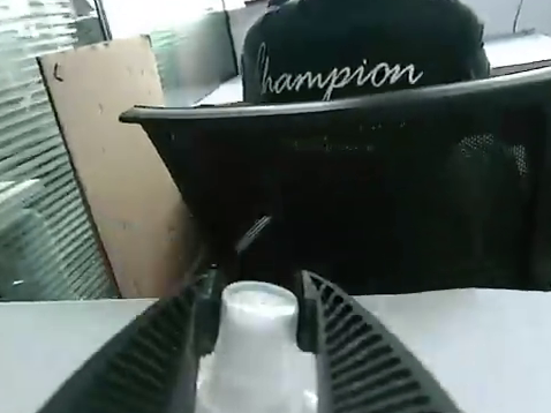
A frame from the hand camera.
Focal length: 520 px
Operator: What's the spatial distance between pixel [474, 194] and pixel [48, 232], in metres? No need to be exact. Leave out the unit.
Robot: 0.82
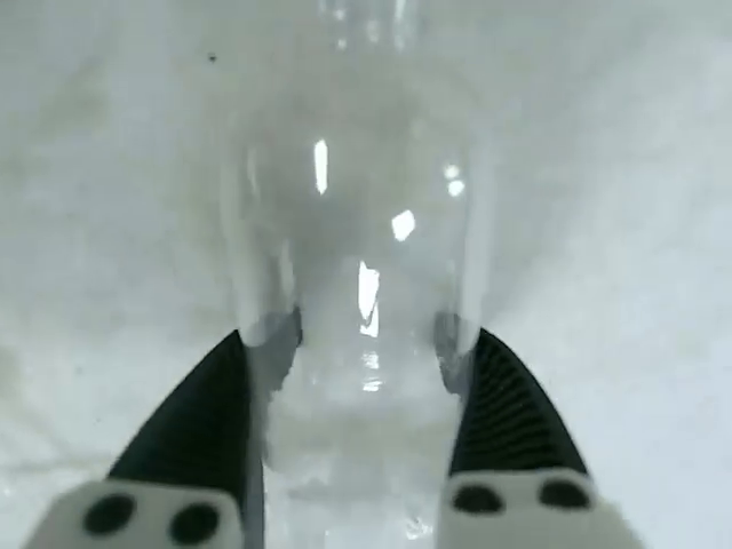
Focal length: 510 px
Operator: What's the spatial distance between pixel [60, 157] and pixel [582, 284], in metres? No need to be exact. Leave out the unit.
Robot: 0.12
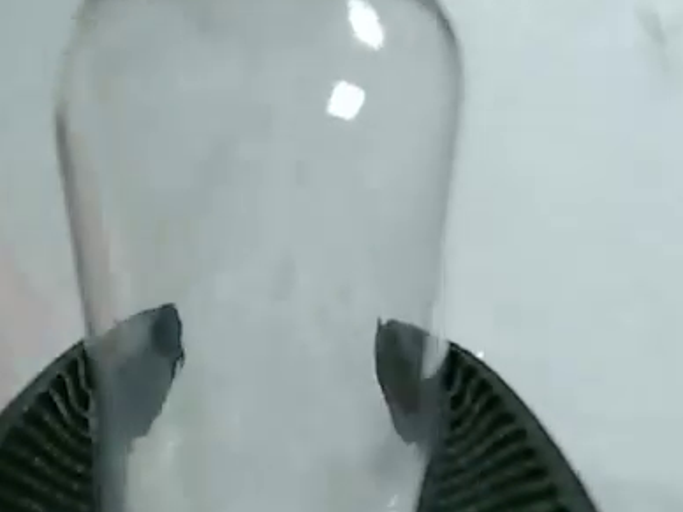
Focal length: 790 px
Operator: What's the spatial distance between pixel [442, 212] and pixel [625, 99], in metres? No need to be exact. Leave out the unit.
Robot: 0.13
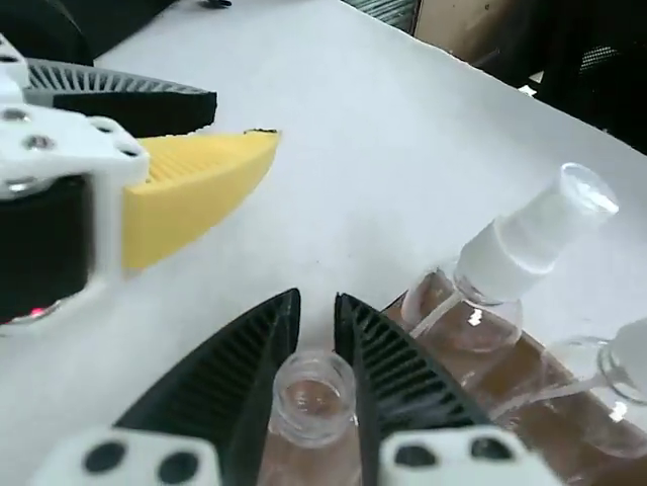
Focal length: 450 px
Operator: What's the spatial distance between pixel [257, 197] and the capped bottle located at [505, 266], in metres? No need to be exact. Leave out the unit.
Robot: 0.22
